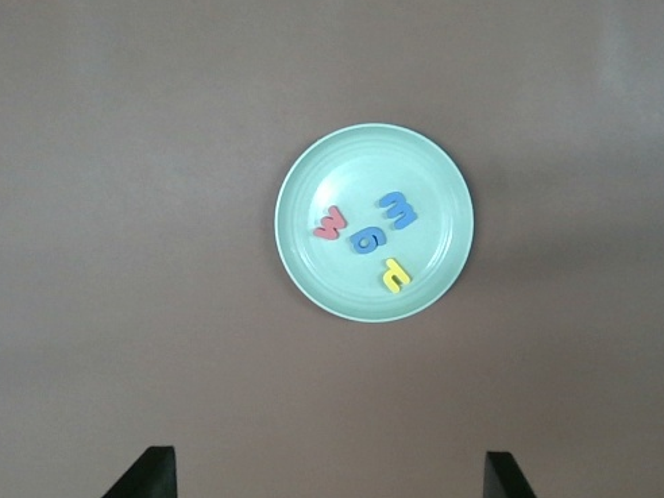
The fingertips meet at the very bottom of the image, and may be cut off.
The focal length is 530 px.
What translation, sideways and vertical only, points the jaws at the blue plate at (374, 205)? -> 20 millimeters right / 105 millimeters up.
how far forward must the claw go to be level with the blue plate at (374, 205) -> 389 millimeters.
